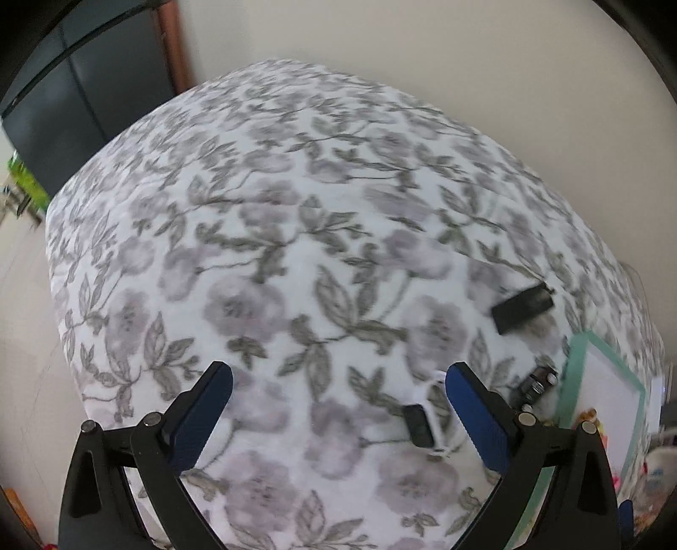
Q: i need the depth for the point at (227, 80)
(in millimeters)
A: 418
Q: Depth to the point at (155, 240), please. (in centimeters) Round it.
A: 23
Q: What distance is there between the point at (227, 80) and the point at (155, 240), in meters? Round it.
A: 0.48
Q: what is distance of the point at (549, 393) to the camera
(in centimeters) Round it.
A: 19
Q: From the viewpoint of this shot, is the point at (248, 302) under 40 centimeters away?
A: Yep
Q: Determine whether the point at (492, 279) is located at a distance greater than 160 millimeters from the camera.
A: Yep
